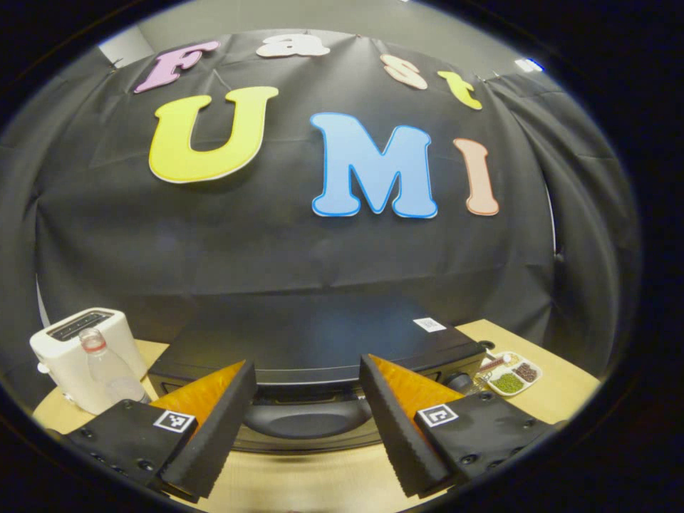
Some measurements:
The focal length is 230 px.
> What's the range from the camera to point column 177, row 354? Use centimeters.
16.4 cm
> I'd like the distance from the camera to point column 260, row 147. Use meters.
0.458 m
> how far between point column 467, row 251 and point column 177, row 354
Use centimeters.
76.5 cm
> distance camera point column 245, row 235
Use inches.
18.6 in
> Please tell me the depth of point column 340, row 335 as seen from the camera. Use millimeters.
250 mm
